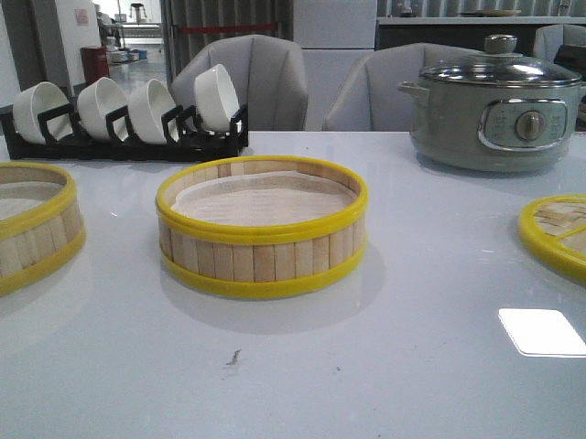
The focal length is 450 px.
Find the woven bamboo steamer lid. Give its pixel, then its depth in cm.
(548, 246), 44.9 cm
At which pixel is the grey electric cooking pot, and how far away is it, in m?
(496, 129), 0.636 m
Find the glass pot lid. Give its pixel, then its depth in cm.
(500, 63), 69.8 cm
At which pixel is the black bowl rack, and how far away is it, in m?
(59, 137), 0.848 m
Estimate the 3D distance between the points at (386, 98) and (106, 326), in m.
0.891
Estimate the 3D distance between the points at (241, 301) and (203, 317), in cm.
3.7
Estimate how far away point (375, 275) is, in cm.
44.1
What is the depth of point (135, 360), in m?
0.336
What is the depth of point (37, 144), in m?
0.776
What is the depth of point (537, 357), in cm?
33.6
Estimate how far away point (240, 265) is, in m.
0.389
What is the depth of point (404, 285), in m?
0.426
